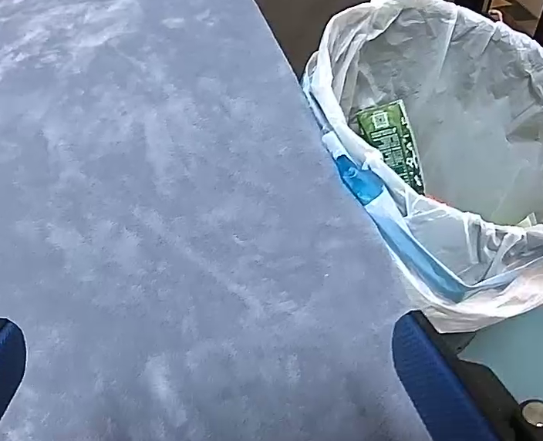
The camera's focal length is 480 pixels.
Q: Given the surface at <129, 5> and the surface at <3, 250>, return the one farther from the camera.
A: The surface at <129, 5>
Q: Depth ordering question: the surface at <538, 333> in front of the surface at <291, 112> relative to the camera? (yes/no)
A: No
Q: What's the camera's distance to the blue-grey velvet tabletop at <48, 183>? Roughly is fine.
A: 0.27 metres
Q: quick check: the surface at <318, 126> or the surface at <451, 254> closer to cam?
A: The surface at <451, 254>
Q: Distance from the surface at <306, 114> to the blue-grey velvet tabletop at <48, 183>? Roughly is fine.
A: 0.17 metres
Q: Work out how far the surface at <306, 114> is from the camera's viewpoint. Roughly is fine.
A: 0.31 metres
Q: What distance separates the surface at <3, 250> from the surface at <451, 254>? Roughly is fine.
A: 0.26 metres
